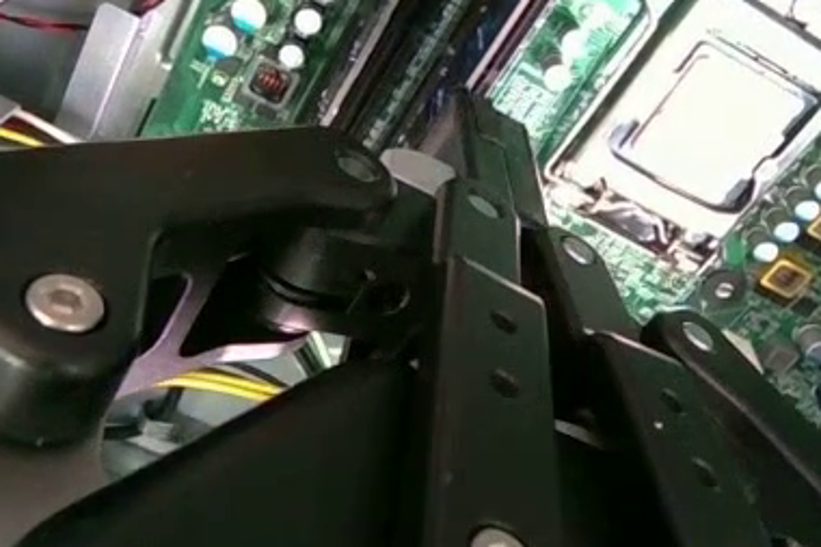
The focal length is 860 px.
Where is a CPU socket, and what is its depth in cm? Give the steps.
Position in the image: (720, 91)
Edge pixels: (596, 220), (784, 16)
Size in the image = sqrt((784 - 596)^2 + (220 - 16)^2) = 277 px
Actual size ≈ 6.6 cm
Depth = focal length * actual size / size in the image = 860 * 6.6 / 277 = 20.5 cm
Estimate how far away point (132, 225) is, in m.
0.084
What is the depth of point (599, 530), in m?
0.080
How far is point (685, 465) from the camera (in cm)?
8.4
